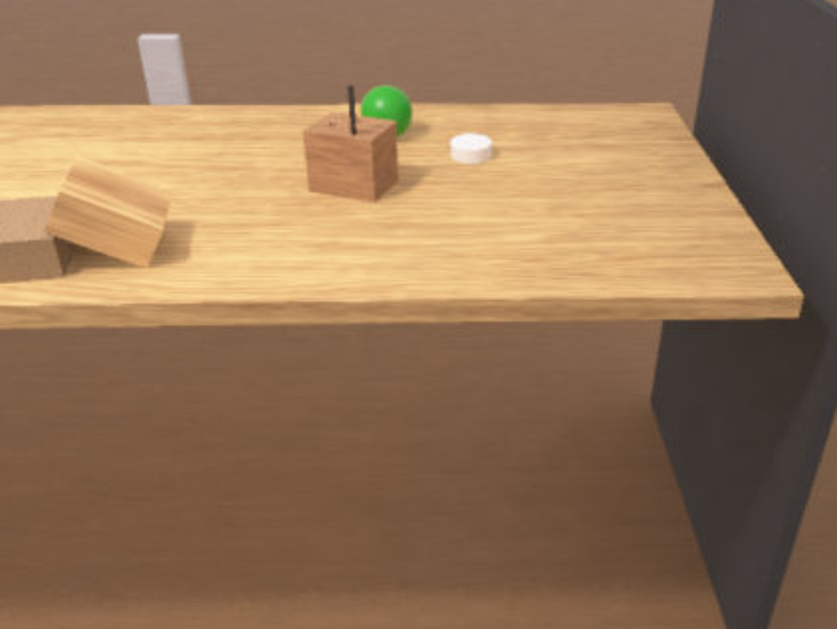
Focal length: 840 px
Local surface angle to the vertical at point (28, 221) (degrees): 90
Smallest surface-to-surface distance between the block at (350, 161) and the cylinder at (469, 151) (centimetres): 9
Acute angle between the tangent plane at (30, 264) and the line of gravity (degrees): 0
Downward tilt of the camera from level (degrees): 33
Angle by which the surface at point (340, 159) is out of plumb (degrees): 0
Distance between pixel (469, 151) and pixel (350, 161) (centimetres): 18
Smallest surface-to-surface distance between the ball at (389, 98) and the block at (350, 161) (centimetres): 9
